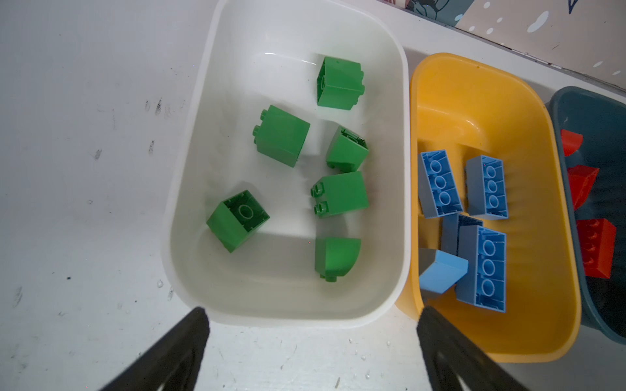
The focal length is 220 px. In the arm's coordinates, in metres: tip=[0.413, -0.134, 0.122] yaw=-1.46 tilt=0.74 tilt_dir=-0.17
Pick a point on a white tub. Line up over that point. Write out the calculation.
White tub: pixel (258, 316)
Where the gripper would land: (280, 283)
Gap right in the image ≈ -0.019 m
Gap up in the image ≈ -0.009 m
Image right, in the arm's axes = (cos(yaw), sin(yaw)) = (cos(-1.46), sin(-1.46)) = (0.111, -0.994)
Image up, in the arm's axes = (-sin(yaw), cos(yaw)) = (0.994, 0.111)
Move = gap right · image right + gap up · image up = -0.019 · (0.111, -0.994) + (-0.009) · (0.994, 0.111) = (-0.011, 0.018) m
Target = tip + move = (0.413, -0.134) + (-0.011, 0.018) = (0.402, -0.116) m
Length of the move = √((-0.011)² + 0.018²) = 0.021 m
Lined up before the move (within 0.02 m)? 0.021 ≥ 0.02, so no
